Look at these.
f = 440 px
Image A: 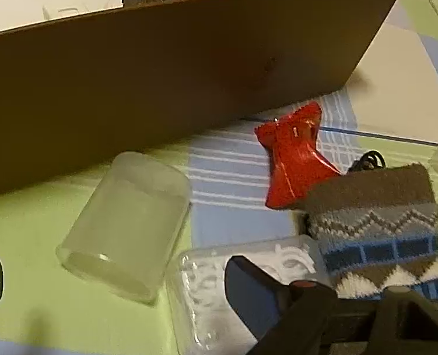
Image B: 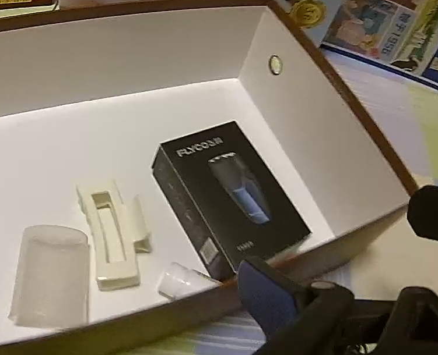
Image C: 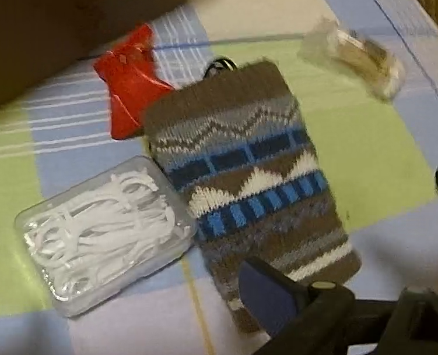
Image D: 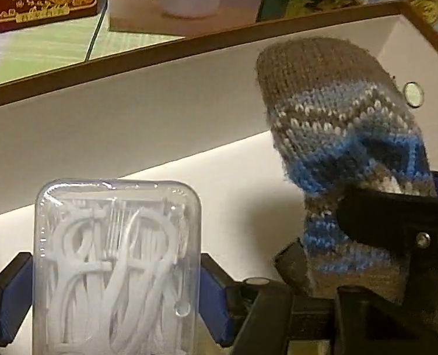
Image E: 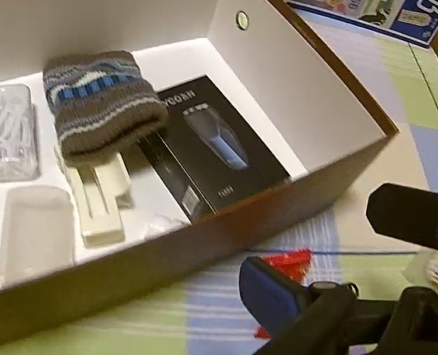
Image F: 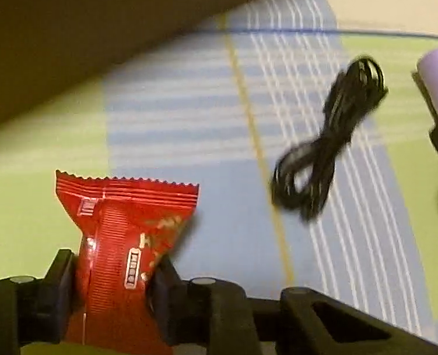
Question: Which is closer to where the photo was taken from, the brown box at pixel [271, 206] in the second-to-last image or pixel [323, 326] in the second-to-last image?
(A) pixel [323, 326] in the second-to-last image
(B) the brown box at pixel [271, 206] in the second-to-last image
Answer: A

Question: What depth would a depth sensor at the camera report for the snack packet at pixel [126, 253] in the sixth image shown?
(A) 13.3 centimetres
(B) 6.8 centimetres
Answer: A

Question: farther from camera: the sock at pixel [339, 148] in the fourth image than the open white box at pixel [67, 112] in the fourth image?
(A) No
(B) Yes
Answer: A

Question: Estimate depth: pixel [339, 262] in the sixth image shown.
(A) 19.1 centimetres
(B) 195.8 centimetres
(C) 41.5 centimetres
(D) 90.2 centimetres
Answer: A

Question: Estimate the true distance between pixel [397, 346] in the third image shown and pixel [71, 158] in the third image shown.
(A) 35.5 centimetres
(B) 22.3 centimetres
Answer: B

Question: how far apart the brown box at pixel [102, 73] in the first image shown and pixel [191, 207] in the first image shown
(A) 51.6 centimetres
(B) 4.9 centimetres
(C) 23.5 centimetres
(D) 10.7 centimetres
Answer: D

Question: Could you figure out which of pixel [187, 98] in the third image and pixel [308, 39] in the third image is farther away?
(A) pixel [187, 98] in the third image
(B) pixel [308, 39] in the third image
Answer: B

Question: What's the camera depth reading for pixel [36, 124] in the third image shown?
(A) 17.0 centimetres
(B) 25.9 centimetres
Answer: B

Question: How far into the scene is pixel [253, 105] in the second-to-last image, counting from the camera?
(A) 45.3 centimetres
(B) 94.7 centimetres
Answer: A

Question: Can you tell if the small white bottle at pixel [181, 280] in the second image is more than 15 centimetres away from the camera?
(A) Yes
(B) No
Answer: A

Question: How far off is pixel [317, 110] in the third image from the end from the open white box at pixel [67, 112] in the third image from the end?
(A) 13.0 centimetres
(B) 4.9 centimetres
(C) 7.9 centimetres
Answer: A

